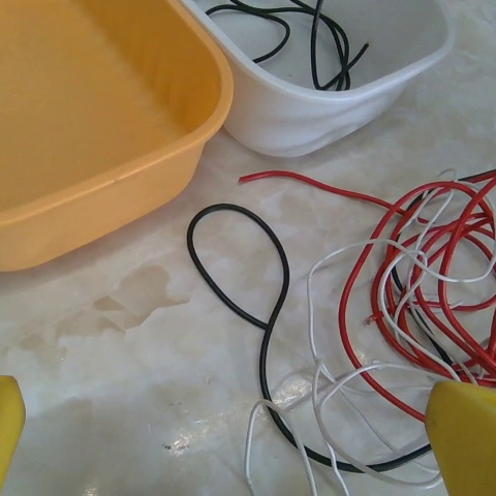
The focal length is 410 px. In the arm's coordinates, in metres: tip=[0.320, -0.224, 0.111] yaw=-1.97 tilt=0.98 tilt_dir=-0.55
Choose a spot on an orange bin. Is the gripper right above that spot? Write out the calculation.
Orange bin: pixel (57, 118)
Where the gripper would land: (176, 436)
Offset right in the picture ≈ -0.082 m
Offset up in the picture ≈ 0.167 m
Picture right, in the arm's axes = (cos(yaw), sin(yaw)) = (cos(-1.97), sin(-1.97)) = (-0.389, -0.921)
Picture up, in the arm's axes = (-sin(yaw), cos(yaw)) = (0.921, -0.389)
Move = offset right × picture right + offset up × picture up = -0.082 × (-0.389, -0.921) + 0.167 × (0.921, -0.389) = (0.186, 0.011) m
Goal = tip + move = (0.320, -0.224) + (0.186, 0.011) = (0.506, -0.213) m
Length of the move = √(0.186² + 0.011²) = 0.186 m
Lined up (within 0.02 m)? 0.186 ≥ 0.02, so no
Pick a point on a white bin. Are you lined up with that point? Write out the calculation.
White bin: pixel (280, 118)
Where the gripper would land: (176, 436)
Offset right in the picture ≈ 0.040 m
Offset up in the picture ≈ 0.149 m
Picture right, in the arm's axes = (cos(yaw), sin(yaw)) = (cos(-1.97), sin(-1.97)) = (-0.389, -0.921)
Picture up, in the arm's axes = (-sin(yaw), cos(yaw)) = (0.921, -0.389)
Move = offset right × picture right + offset up × picture up = 0.040 × (-0.389, -0.921) + 0.149 × (0.921, -0.389) = (0.122, -0.095) m
Goal = tip + move = (0.320, -0.224) + (0.122, -0.095) = (0.442, -0.319) m
Length of the move = √(0.122² + (-0.095)²) = 0.155 m
Lined up (within 0.02 m)? 0.155 ≥ 0.02, so no
